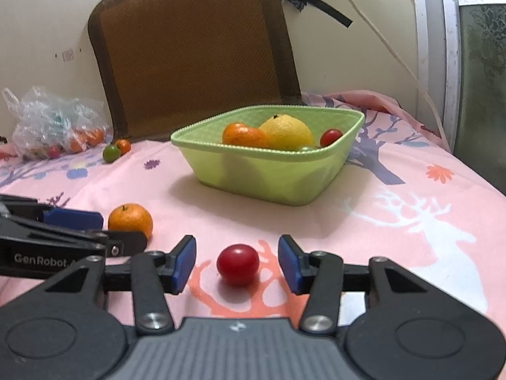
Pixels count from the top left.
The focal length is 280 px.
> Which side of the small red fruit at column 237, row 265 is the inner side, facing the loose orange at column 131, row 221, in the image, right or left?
left
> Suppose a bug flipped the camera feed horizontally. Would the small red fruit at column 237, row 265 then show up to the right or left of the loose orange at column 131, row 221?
left
